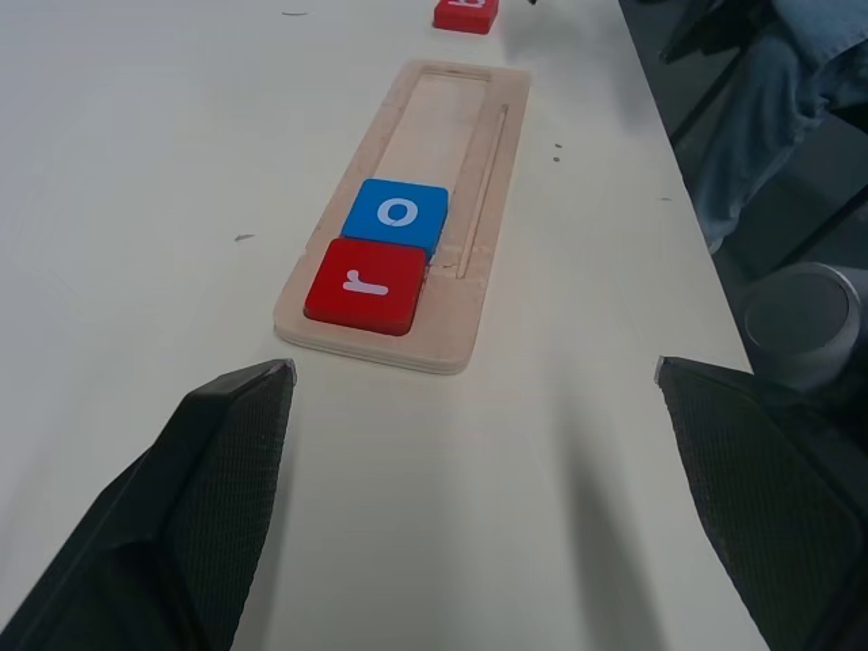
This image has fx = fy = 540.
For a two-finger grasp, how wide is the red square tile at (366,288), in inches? 1.3 inches.
